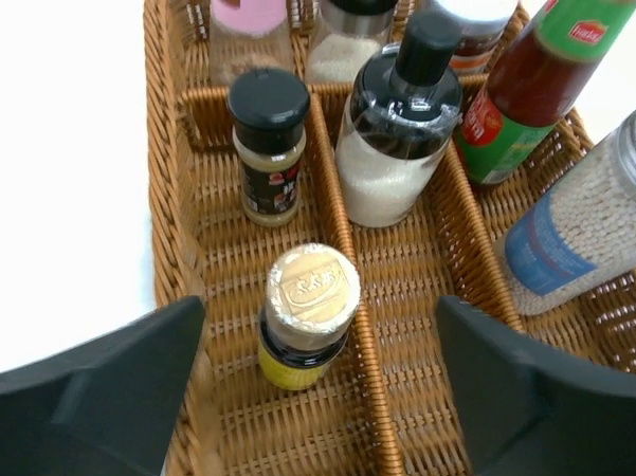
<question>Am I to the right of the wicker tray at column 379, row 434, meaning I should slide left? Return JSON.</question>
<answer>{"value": false}</answer>
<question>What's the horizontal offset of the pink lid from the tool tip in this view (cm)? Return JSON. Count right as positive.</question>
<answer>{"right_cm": -4.5}</answer>
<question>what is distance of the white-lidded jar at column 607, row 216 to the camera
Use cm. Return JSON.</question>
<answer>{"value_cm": 18.4}</answer>
